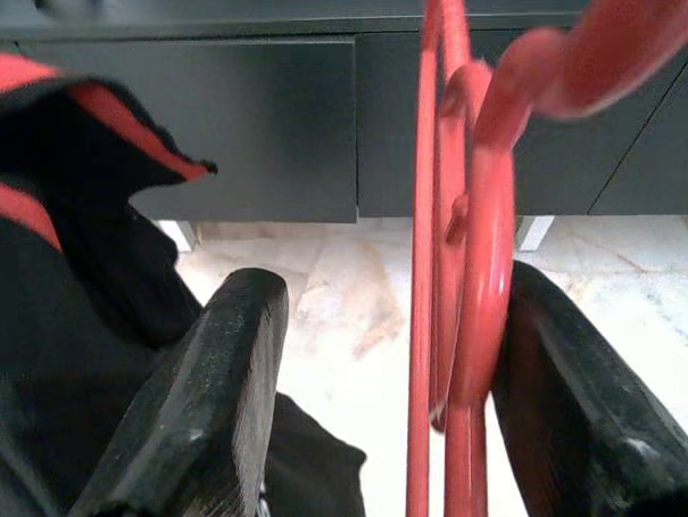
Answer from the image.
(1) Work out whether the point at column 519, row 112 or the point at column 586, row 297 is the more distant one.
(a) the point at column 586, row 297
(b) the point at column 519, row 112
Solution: (a) the point at column 586, row 297
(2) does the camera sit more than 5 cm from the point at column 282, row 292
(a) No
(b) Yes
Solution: (b) Yes
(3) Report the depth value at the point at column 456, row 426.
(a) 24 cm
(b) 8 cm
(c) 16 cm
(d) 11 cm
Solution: (b) 8 cm
